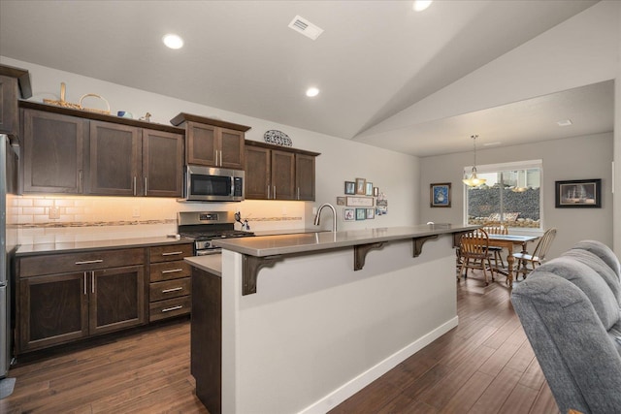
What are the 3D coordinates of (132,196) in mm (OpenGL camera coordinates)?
(-1885, 113, -3096)

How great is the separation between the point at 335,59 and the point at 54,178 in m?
3.12

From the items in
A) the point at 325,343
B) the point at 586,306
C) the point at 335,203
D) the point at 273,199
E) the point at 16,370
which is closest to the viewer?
the point at 586,306

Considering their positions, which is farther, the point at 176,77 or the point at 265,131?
the point at 265,131

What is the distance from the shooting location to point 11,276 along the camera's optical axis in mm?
2303

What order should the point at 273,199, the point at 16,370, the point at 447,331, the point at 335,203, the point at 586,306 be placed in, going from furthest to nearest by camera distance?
1. the point at 335,203
2. the point at 273,199
3. the point at 447,331
4. the point at 16,370
5. the point at 586,306

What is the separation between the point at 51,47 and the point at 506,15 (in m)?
4.54

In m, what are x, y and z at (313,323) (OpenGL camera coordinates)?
(0.02, -0.71, -1.77)

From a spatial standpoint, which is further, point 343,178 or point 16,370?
point 343,178

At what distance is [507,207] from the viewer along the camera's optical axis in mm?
6316

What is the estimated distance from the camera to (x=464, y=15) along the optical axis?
305 cm

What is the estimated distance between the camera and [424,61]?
365 cm

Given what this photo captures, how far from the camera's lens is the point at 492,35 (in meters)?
3.40

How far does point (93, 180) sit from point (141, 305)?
131 centimetres

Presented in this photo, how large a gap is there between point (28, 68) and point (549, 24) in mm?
5544

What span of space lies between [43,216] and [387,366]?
3.43 metres

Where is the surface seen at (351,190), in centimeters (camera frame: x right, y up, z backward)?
(82, 33, -579)

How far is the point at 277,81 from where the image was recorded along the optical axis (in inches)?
147

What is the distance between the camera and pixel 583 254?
5.79ft

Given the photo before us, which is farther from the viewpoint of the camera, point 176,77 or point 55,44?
point 176,77

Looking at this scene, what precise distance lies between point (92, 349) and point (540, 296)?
10.9 ft

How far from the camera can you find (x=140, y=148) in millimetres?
3111

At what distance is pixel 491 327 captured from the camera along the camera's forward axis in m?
3.08
